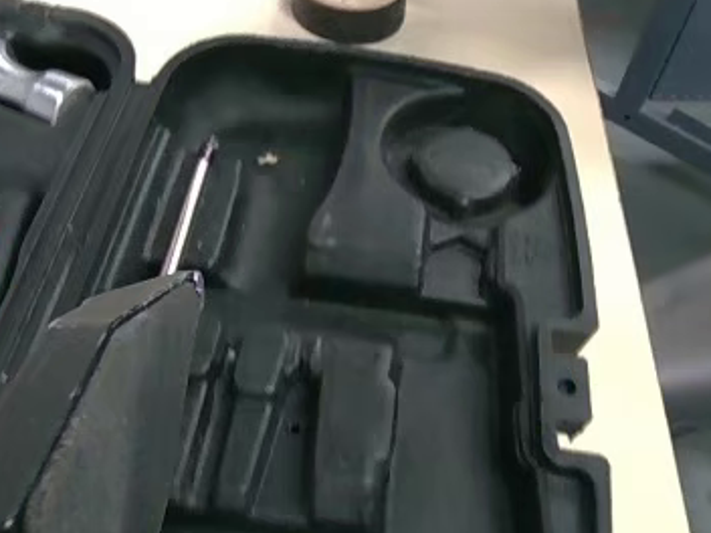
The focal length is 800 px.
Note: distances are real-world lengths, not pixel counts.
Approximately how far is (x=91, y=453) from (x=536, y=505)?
0.147m

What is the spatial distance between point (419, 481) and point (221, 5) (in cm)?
21.4

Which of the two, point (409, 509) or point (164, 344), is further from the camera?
point (409, 509)

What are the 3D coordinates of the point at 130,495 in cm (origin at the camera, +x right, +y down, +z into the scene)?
(-2.2, 2.2, 7.9)

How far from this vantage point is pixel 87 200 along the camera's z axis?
9.25 inches

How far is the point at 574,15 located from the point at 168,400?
1.008 feet

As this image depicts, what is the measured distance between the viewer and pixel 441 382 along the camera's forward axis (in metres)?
0.228

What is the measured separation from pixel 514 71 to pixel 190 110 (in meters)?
0.133

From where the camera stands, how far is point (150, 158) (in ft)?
0.825

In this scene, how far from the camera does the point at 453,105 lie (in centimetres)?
28.0

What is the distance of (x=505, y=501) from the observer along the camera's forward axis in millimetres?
207

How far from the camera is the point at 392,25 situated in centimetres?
32.9

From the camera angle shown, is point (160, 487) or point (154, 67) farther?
point (154, 67)

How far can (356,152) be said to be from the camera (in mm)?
259

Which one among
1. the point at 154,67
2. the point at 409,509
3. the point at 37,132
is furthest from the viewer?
the point at 154,67

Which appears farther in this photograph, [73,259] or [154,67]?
[154,67]

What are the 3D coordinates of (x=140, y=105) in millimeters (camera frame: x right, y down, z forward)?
(-68, -51, 259)

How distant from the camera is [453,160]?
0.266m

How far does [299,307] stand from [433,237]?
0.046 meters

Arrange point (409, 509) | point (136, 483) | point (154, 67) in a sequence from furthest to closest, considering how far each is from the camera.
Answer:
point (154, 67) → point (409, 509) → point (136, 483)

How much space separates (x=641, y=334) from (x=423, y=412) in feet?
0.264

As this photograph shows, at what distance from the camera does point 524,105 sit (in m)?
0.274

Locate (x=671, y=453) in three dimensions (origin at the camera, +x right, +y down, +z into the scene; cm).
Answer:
(9.2, 5.5, 22.9)
